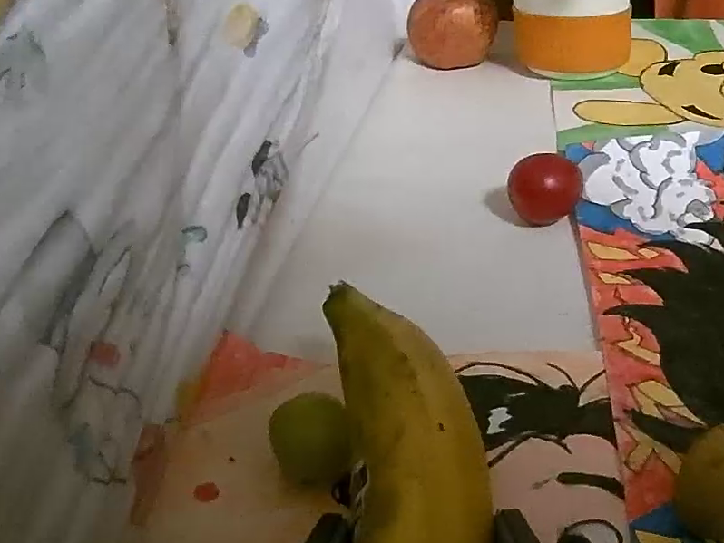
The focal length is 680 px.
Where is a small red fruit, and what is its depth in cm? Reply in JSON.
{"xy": [543, 189], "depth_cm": 26.9}
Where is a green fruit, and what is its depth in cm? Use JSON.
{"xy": [309, 439], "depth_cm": 17.7}
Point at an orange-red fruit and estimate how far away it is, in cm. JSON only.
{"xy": [452, 26], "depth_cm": 41.4}
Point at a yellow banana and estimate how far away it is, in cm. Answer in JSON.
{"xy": [413, 466], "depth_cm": 13.8}
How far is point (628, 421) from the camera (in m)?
0.195
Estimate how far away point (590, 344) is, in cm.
22.3
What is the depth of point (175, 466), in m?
0.188
